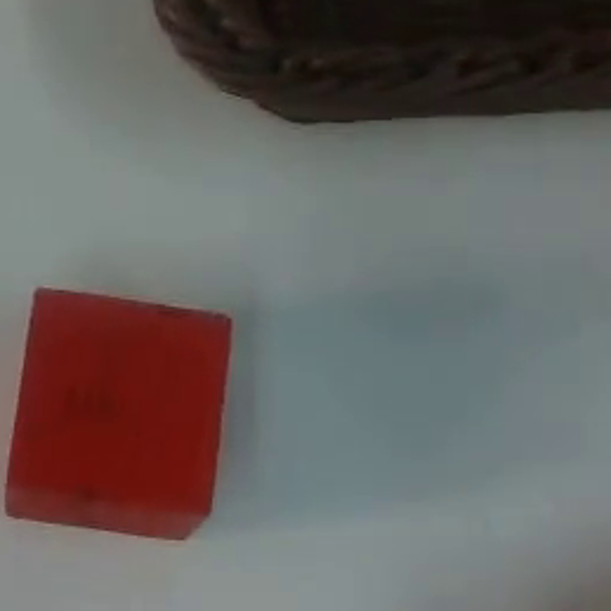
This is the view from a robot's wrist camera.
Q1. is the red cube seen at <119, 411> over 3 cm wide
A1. Yes.

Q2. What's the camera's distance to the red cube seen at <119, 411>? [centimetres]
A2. 33.8 cm.

